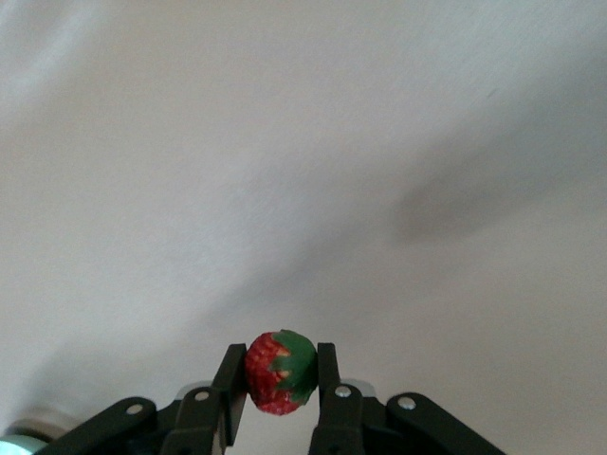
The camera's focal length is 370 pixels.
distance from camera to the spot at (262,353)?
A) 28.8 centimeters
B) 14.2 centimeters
B
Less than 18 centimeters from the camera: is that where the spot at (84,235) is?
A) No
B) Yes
A
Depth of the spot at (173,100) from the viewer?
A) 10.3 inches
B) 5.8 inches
A
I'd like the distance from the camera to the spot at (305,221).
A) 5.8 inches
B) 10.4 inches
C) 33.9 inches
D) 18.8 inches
B
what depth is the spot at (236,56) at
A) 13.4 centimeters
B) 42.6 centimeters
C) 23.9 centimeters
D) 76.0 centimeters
C
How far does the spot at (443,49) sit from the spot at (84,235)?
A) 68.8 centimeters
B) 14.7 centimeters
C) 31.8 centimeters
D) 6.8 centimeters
C
